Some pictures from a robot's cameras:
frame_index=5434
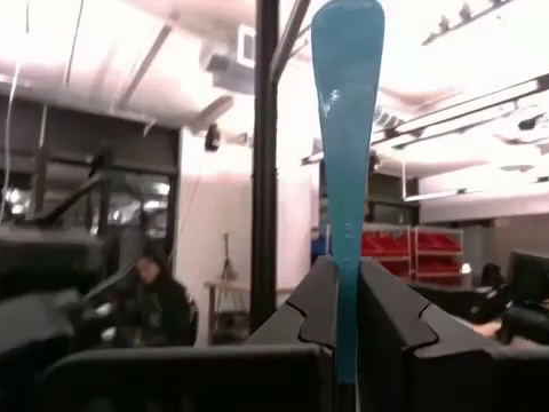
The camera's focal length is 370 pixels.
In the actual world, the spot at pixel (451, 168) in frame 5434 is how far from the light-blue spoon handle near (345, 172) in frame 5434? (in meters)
Approximately 5.57 meters.
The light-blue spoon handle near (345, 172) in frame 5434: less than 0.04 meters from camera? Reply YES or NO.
NO
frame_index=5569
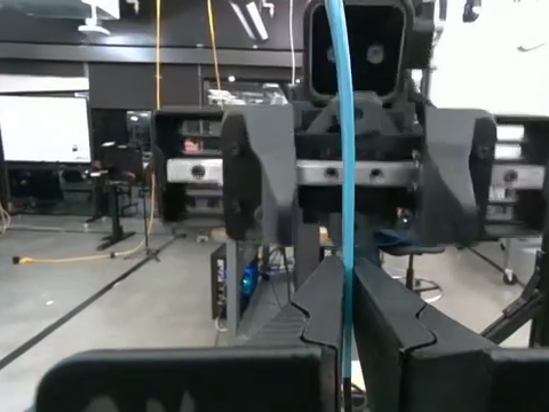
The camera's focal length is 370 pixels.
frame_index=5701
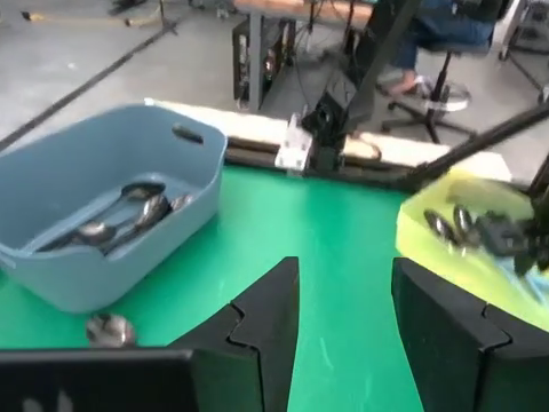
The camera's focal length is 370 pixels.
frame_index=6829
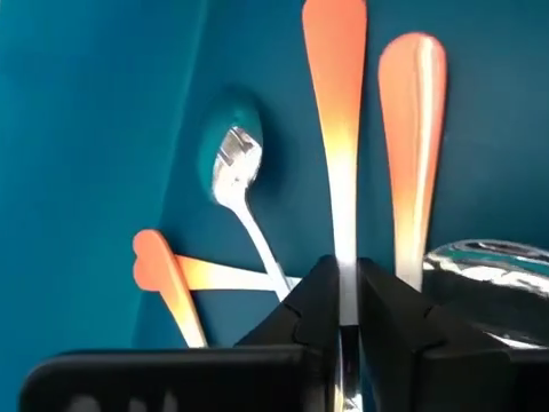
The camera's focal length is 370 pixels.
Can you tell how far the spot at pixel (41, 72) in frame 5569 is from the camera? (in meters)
It's about 4.61 meters away.
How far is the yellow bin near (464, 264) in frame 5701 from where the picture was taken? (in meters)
About 0.42 meters from the camera.
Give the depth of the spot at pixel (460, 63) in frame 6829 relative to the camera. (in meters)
Depth: 0.10 meters.
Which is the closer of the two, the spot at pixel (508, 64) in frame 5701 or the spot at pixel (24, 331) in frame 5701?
The spot at pixel (24, 331) in frame 5701, by the look of it.
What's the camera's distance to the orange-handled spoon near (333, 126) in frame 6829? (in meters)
The orange-handled spoon near (333, 126) in frame 6829 sits about 0.12 meters away.
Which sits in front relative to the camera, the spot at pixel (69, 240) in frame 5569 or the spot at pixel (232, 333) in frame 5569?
The spot at pixel (232, 333) in frame 5569 sits closer.
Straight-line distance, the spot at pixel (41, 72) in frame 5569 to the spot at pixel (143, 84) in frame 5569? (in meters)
I get 1.16 meters.
